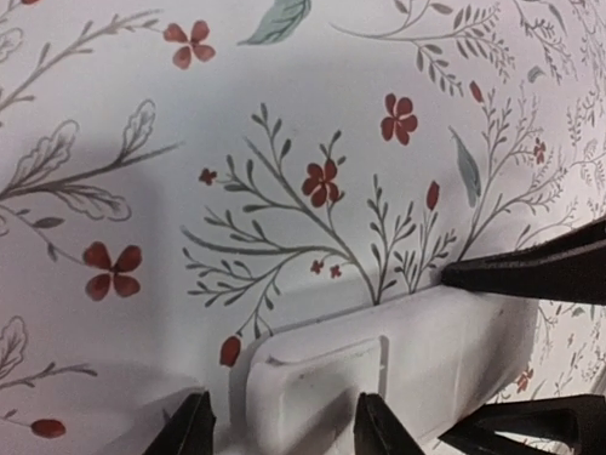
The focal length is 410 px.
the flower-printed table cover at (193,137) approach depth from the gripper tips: 27 mm
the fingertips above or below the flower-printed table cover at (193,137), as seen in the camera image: below
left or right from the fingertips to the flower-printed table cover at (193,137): left
